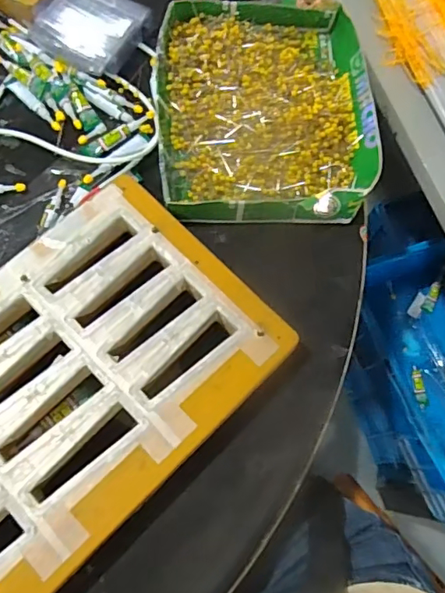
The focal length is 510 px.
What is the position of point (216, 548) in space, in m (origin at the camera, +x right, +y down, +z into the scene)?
(-0.005, 0.211, 0.424)

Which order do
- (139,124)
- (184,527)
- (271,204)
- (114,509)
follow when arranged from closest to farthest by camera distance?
(114,509) → (184,527) → (271,204) → (139,124)

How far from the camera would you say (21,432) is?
0.407 metres

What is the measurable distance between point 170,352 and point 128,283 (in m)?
0.082

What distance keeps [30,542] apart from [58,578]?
3.3 centimetres

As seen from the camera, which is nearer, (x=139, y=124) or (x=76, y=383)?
(x=76, y=383)

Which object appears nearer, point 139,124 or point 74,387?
point 74,387

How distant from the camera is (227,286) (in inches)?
17.73

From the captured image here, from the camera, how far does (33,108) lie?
55.0cm

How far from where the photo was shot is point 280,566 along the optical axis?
1.540 feet

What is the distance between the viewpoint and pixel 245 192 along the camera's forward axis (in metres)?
0.521

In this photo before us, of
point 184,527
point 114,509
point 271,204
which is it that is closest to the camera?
point 114,509

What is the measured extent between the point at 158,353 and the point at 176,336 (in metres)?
0.021

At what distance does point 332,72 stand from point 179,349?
0.376 meters

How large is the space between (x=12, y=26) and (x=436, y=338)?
0.725m

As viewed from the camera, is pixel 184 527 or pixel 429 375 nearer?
pixel 184 527

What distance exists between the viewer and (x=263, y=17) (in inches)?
23.50

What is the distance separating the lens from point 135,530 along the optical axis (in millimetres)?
410

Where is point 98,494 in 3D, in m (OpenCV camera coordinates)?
(-0.095, 0.152, 0.387)

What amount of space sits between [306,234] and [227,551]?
0.298 m

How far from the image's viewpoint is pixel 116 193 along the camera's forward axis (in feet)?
1.563

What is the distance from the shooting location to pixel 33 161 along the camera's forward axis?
53.3cm

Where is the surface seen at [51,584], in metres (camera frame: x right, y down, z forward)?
(-0.125, 0.210, 0.367)
